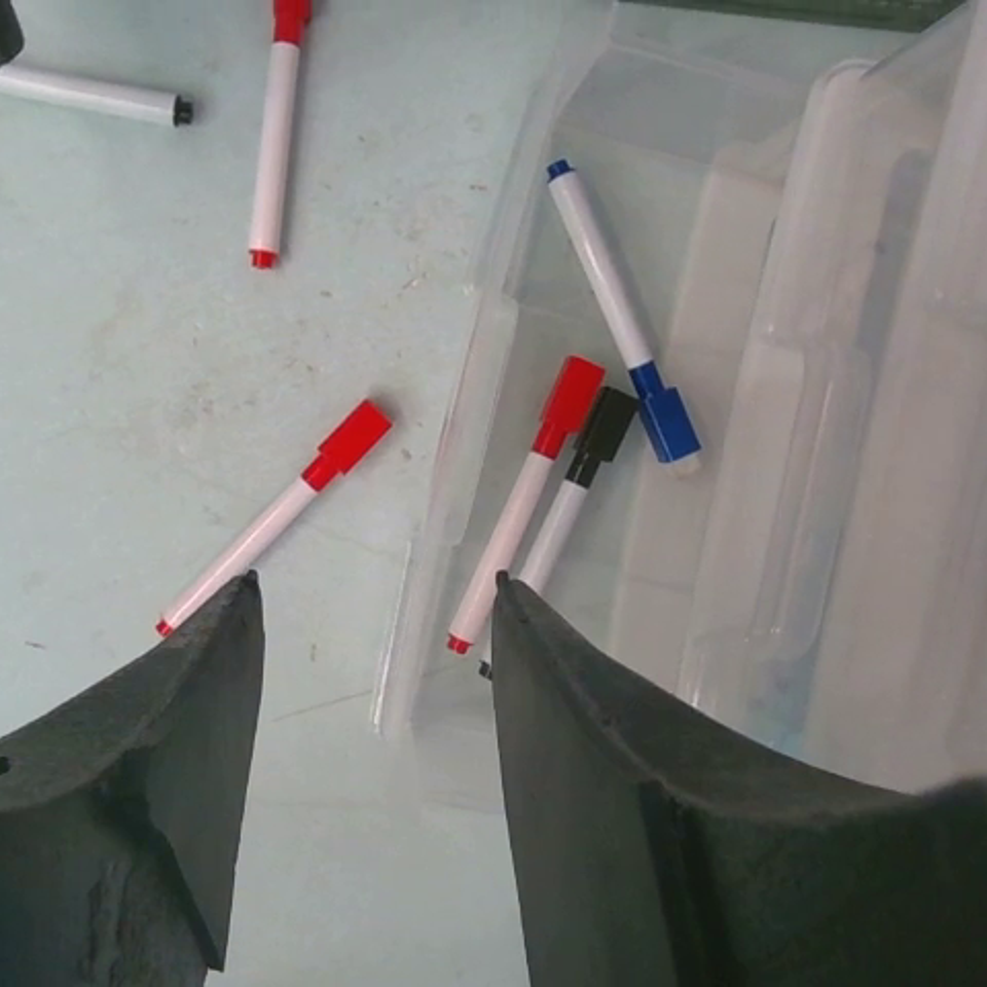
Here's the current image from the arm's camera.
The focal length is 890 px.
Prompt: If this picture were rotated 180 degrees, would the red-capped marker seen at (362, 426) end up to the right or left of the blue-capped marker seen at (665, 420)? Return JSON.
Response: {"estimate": "right"}

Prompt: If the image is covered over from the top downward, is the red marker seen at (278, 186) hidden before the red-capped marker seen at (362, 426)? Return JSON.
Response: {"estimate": "yes"}

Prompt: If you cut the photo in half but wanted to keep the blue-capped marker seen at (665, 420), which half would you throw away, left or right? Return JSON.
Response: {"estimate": "left"}

